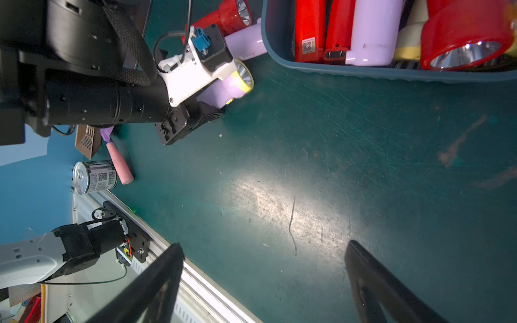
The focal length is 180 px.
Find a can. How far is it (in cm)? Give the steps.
Position in the image: (95, 176)
Endpoints: (94, 161), (95, 191)
Size in the image = √((95 - 94)² + (191 - 161)²) = 30 px
Physical size ≈ 7.0 cm
Depth = focal length · physical size / size in the image = 180 · 7.0 / 30 = 42.0 cm
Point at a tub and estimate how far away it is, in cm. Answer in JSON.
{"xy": [391, 73], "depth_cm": 15.6}
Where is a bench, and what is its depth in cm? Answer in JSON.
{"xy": [307, 156], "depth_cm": 26.0}
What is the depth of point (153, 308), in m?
0.080
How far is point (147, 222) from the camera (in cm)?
43.6
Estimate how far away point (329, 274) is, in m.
0.258
